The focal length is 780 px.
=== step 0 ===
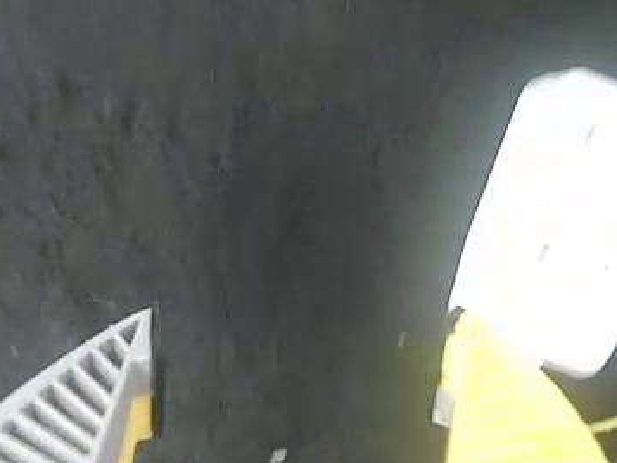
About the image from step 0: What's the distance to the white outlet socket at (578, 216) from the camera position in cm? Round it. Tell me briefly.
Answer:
Approximately 15 centimetres.
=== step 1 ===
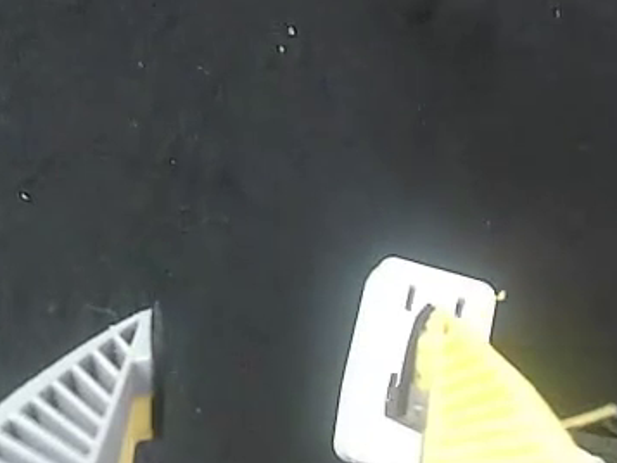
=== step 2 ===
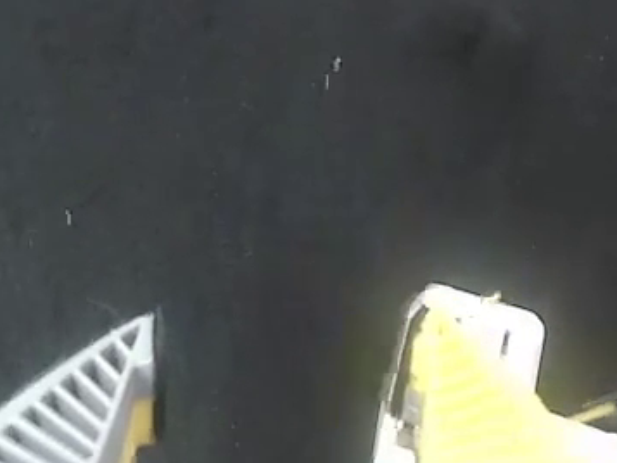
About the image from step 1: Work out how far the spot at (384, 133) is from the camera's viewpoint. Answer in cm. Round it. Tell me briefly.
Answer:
Roughly 23 centimetres from the viewpoint.
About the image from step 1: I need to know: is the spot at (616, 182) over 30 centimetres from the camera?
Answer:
Nope.
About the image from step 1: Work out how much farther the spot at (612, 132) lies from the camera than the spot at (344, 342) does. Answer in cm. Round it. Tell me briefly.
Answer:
3 centimetres more distance.
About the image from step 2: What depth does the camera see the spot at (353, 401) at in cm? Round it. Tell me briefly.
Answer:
20 centimetres, roughly.
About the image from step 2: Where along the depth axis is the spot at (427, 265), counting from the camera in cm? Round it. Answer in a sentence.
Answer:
Its depth is about 22 centimetres.
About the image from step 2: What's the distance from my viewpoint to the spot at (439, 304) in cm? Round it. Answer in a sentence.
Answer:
That's 19 centimetres.
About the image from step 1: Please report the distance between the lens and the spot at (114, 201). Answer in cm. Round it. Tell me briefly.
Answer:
21 centimetres from the camera.
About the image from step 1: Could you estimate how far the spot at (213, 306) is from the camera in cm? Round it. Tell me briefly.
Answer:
Around 20 centimetres.
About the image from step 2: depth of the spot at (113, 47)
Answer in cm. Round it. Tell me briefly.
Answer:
Estimated at 23 centimetres.
